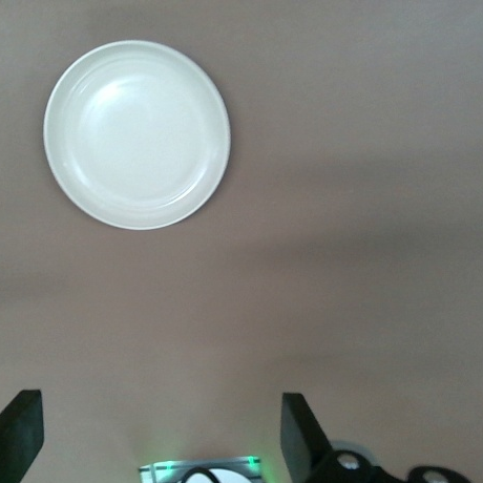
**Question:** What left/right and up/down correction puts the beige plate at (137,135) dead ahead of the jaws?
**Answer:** 49 mm to the left, 157 mm up.

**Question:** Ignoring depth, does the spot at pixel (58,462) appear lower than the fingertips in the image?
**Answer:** Yes.

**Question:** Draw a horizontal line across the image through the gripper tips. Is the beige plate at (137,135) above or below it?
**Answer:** Above.

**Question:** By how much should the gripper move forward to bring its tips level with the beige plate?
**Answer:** 311 mm.

